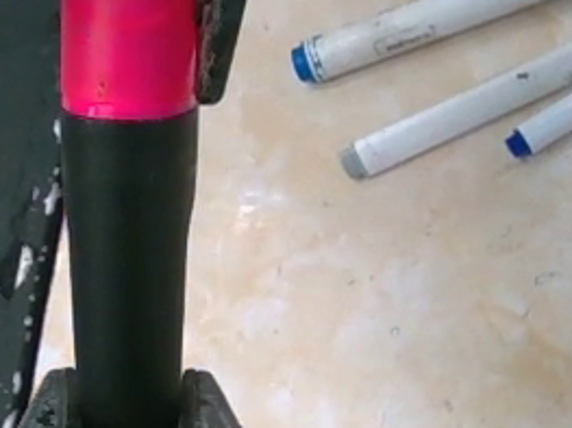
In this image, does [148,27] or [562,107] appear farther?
[562,107]

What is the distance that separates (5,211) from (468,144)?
0.601ft

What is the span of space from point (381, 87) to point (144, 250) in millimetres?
239

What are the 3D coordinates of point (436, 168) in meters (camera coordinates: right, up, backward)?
(0.048, 0.014, -0.317)

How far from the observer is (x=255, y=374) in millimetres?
308

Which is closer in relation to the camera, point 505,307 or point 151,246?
point 151,246

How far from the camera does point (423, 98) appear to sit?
0.329 m

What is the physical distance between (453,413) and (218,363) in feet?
0.260

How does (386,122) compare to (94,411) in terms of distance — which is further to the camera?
(386,122)

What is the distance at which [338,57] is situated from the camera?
1.102 ft

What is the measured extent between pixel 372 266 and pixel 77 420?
0.658 feet

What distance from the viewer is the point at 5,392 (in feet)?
1.108

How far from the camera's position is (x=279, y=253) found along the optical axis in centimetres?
32.4

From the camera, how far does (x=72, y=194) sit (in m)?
0.108

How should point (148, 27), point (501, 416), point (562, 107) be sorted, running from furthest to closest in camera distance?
point (562, 107) → point (501, 416) → point (148, 27)

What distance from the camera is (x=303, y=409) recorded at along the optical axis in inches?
11.70

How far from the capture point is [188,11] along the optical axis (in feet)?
0.340

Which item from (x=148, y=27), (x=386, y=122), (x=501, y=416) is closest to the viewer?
(x=148, y=27)

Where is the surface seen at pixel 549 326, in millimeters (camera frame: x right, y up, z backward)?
(75, -33, -283)

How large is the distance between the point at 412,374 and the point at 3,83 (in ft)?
0.735

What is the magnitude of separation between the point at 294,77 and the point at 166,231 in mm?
250

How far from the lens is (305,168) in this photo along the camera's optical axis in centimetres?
33.5

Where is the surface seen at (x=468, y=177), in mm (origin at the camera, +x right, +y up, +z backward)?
(57, 11, -312)
